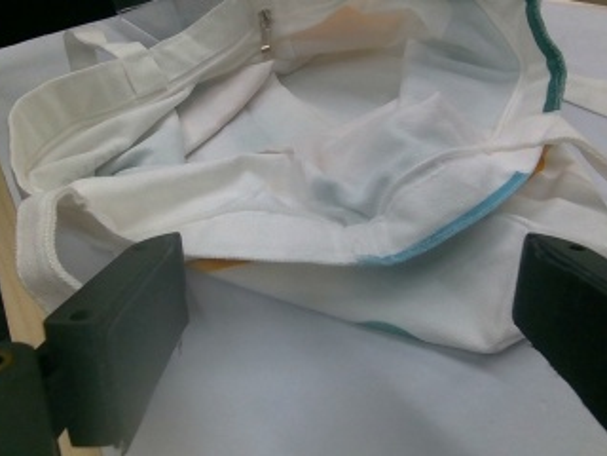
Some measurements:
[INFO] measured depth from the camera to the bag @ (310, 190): 18.0 centimeters
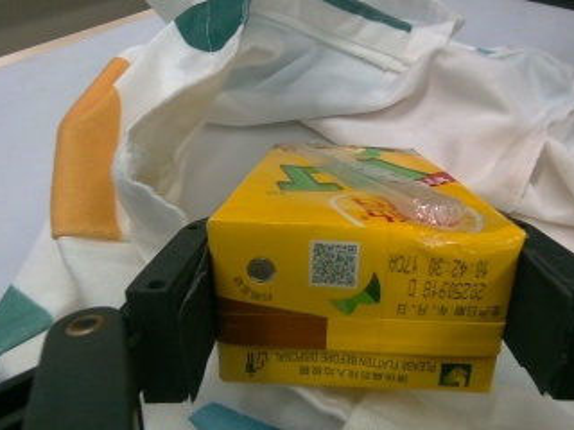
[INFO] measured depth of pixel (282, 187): 9.7 centimeters
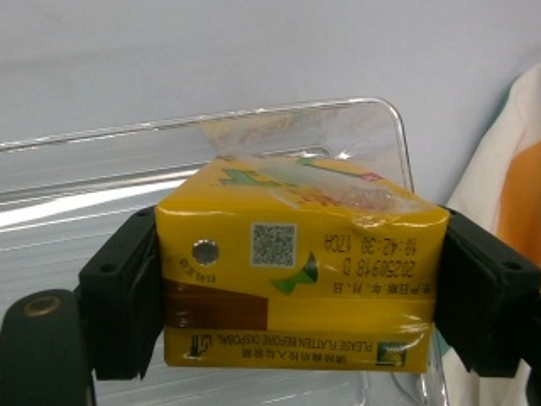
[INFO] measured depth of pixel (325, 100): 20.8 centimeters
